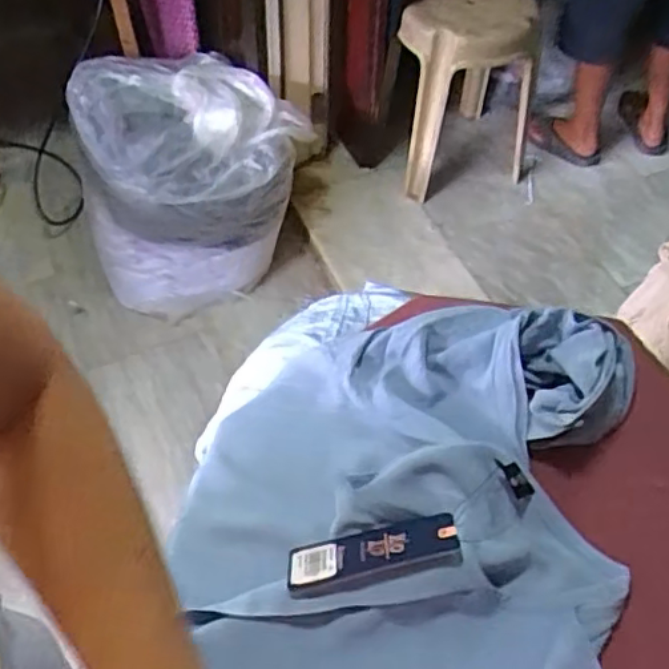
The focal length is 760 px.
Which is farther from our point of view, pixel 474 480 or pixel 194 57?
pixel 194 57

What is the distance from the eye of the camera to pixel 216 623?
51.3 centimetres

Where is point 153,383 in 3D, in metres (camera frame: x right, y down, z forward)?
(-0.382, 0.104, 1.611)

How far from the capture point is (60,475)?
0.354m

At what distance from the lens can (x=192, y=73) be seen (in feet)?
5.422

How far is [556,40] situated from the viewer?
1.988 metres

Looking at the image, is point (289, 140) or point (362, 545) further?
point (289, 140)

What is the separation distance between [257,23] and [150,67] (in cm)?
48.3

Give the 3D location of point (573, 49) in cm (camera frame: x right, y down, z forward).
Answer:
(62.6, -74.4, 198.8)

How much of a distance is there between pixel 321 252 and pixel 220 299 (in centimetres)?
26.6

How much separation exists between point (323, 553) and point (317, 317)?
1.873ft

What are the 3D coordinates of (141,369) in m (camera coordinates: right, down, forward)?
(-0.410, 0.073, 1.622)

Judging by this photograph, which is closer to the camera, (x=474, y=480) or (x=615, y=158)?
(x=474, y=480)

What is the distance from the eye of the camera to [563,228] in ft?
5.994

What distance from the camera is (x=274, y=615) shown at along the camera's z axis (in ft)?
1.686

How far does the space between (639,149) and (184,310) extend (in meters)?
1.274

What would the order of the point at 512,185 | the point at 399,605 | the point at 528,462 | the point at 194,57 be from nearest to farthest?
1. the point at 399,605
2. the point at 528,462
3. the point at 194,57
4. the point at 512,185

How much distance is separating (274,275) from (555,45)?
3.154ft

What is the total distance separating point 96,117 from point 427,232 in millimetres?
798

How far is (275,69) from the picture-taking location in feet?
6.495

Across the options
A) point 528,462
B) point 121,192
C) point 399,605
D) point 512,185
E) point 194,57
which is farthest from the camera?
point 512,185

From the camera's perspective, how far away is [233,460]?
62.6 cm

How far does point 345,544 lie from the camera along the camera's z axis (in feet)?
1.794
